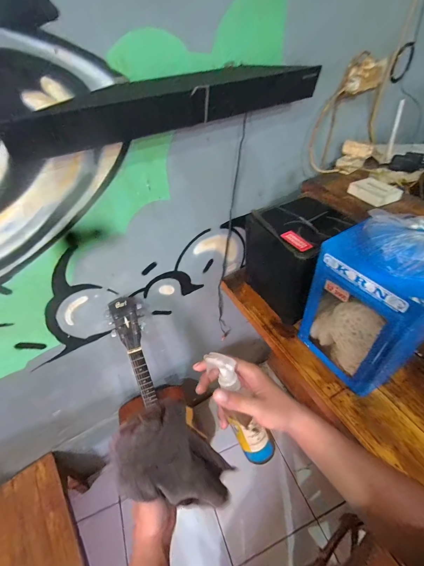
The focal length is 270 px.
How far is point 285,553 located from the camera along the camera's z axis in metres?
1.136

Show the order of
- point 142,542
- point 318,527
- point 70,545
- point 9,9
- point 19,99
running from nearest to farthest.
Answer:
point 142,542 → point 9,9 → point 19,99 → point 70,545 → point 318,527

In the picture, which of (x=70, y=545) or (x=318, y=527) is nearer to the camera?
(x=70, y=545)

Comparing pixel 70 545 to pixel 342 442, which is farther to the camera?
pixel 70 545

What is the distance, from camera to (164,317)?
99.5 cm

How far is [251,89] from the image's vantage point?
653 millimetres

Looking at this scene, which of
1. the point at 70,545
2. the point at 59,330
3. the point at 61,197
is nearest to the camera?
the point at 61,197

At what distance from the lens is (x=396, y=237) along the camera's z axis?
0.499m

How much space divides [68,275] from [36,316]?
145 millimetres

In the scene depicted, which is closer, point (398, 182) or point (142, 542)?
point (142, 542)

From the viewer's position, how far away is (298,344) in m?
0.804

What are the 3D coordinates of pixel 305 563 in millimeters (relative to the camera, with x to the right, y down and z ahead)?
(383, 1153, 1103)

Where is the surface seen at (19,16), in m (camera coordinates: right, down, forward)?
(-0.288, -0.397, 0.400)

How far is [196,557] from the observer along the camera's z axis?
1.126m

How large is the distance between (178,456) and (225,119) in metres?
0.720

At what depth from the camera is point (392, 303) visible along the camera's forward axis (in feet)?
1.602

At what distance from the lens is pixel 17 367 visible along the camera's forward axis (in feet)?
2.491

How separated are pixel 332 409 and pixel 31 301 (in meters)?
0.804

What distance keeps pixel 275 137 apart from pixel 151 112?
40.9cm

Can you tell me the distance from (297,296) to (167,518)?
1.883ft

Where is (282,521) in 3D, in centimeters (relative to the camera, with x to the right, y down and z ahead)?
(31.7, 107.4, 120.8)

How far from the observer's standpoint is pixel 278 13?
60.3 centimetres

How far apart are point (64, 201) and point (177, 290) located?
0.461 meters
